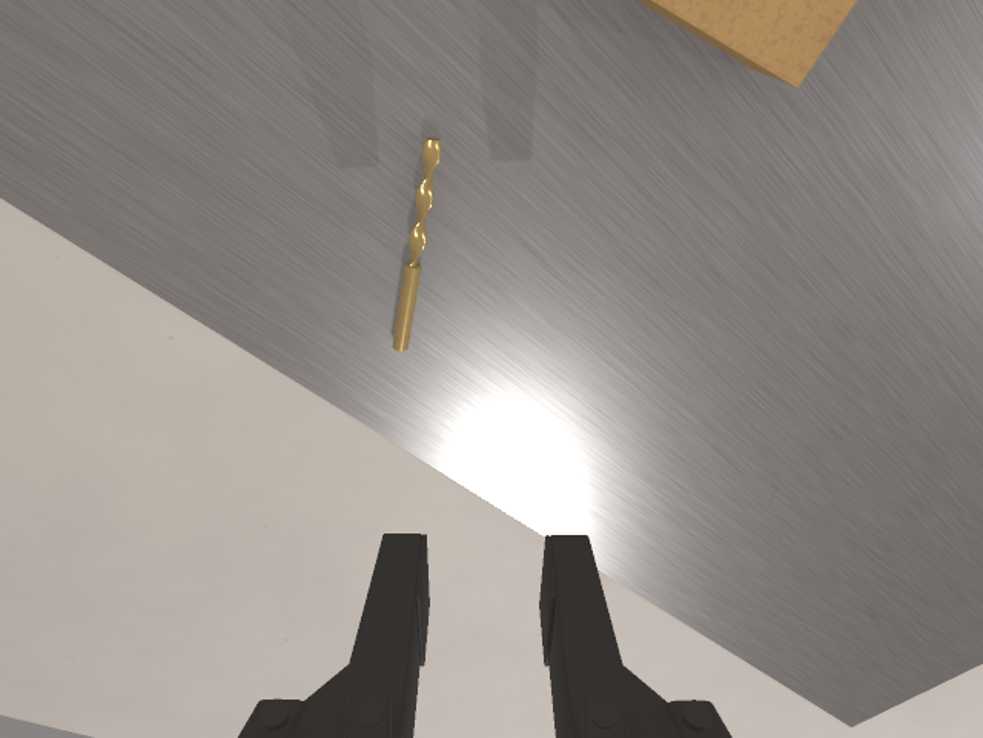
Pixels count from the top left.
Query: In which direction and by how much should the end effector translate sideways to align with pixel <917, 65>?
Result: right: 4.2 in
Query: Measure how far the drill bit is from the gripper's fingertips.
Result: 3.4 in
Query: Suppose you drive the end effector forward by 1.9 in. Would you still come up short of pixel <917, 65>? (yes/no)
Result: yes
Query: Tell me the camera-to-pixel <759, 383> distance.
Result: 8.3 in
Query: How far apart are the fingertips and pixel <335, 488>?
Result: 3.8 in
